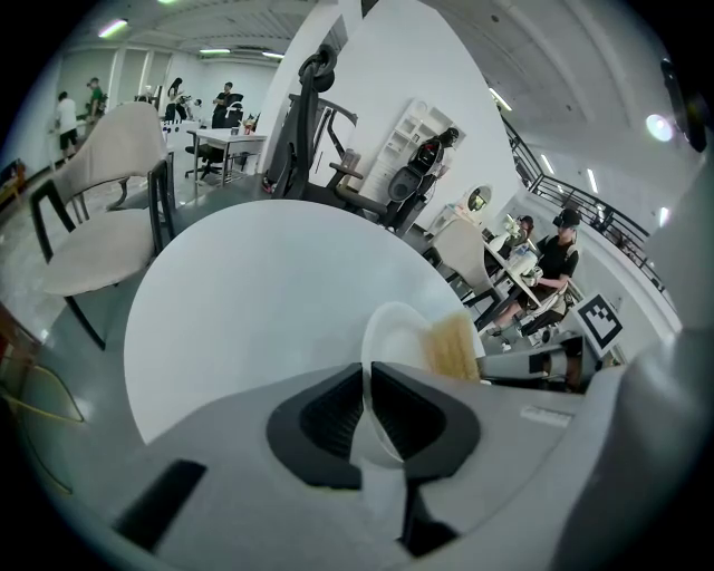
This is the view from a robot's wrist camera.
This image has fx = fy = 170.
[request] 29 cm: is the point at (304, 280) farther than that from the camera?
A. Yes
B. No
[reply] B.
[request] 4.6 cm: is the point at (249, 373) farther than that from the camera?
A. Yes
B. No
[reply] A.
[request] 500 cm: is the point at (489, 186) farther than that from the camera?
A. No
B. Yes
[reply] A.
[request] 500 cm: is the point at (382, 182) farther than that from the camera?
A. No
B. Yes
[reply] A.
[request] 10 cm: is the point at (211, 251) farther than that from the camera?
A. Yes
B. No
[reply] A.
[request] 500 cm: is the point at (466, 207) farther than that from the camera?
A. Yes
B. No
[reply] B.
